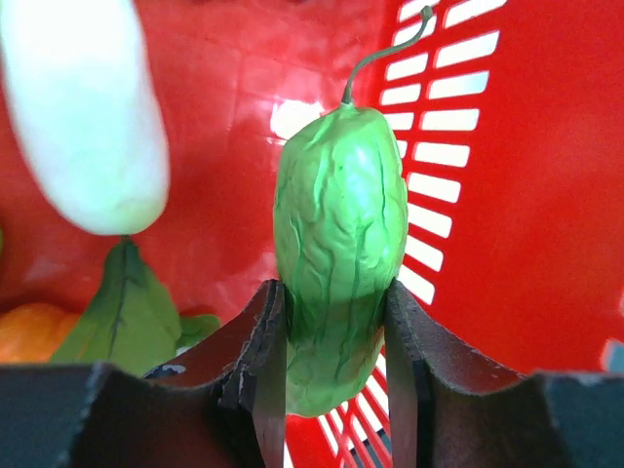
<question>How far does the surface at (58, 207) lie from the point of view of this shot, in cm?</question>
<answer>Approximately 19.5 centimeters</answer>
<question>Depth estimate for the surface at (464, 302), please. Give it in cm.</question>
<answer>Approximately 16.0 centimeters</answer>
<question>What's the distance between the surface at (58, 207) and the surface at (546, 35), in cm?</question>
<answer>Approximately 20.7 centimeters</answer>
<question>What's the distance to the surface at (455, 244) from the camera position, in cm?</question>
<answer>Approximately 16.8 centimeters</answer>
<question>How far away from the viewer does the surface at (209, 82) sit, in cm?</question>
<answer>Approximately 23.4 centimeters</answer>
